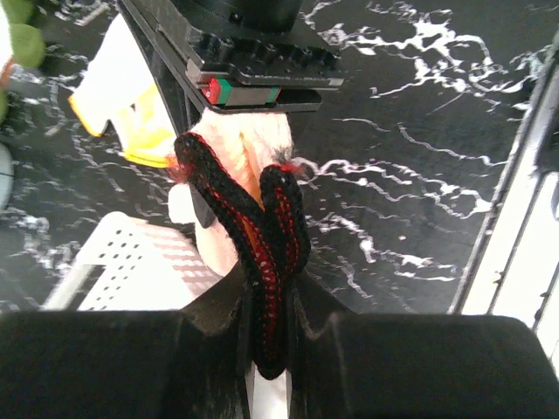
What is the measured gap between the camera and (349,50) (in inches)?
12.93

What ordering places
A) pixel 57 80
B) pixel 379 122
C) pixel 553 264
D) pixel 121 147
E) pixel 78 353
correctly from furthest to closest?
pixel 57 80
pixel 121 147
pixel 379 122
pixel 553 264
pixel 78 353

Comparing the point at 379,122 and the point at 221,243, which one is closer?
the point at 221,243

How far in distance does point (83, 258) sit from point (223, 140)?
248mm

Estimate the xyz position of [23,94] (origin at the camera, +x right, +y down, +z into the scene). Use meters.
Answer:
(-0.390, -0.185, 0.529)

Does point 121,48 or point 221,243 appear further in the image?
point 121,48

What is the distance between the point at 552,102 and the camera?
260 mm

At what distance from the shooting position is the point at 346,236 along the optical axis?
30.9 centimetres

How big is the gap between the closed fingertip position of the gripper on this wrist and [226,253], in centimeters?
4.6

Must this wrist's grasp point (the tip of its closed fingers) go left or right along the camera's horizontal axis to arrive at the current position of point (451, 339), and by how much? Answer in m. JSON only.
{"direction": "right", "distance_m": 0.018}

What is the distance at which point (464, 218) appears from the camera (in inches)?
10.79

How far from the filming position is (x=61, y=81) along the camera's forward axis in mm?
495

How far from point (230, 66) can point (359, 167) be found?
0.216 m

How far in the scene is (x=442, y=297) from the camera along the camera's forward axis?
0.896ft

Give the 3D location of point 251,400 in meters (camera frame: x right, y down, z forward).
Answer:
(-0.005, 0.041, 0.074)

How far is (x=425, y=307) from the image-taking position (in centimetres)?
27.7

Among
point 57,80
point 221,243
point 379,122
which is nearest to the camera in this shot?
point 221,243

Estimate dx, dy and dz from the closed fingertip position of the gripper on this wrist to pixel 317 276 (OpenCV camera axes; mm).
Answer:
(42, 40, 165)

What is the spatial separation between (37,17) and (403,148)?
60.3 cm

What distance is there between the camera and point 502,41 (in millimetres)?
278

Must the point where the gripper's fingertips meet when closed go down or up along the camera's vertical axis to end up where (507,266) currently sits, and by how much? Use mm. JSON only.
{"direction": "down", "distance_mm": 23}

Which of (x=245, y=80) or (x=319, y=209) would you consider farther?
(x=319, y=209)

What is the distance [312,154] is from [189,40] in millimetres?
227

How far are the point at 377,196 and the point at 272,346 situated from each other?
0.223 meters

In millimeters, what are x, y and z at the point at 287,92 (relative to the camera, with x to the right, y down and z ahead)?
(6, -50, 143)

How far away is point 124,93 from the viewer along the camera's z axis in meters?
0.423

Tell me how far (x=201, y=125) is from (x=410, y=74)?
24.5 cm
